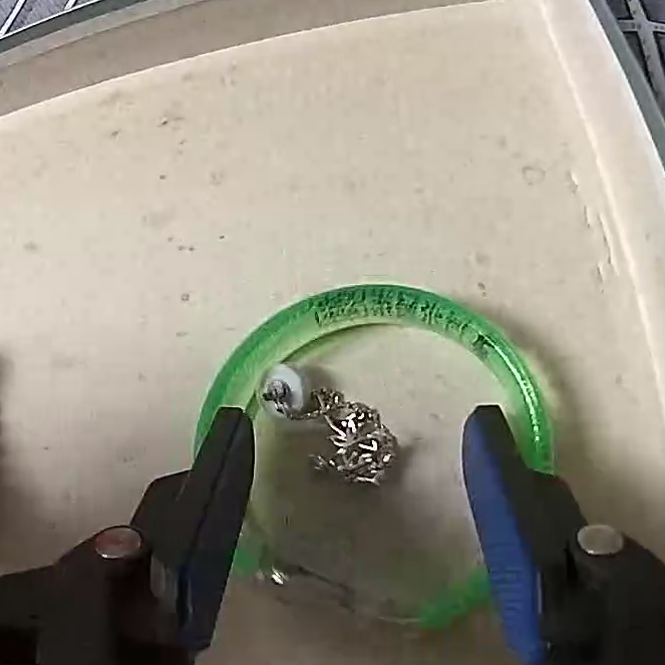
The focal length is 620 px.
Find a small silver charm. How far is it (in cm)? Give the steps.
Pixel: (362, 452)
Endpoints: (261, 397), (392, 461)
Size in the image = √((392 − 261)² + (461 − 397)²) = 146 px
True size ≈ 3.3 cm
Depth = focal length × true size ÷ size in the image = 620 × 3.3 ÷ 146 = 14.0 cm
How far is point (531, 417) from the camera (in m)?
0.12
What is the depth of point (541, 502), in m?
0.09
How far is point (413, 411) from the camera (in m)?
0.13
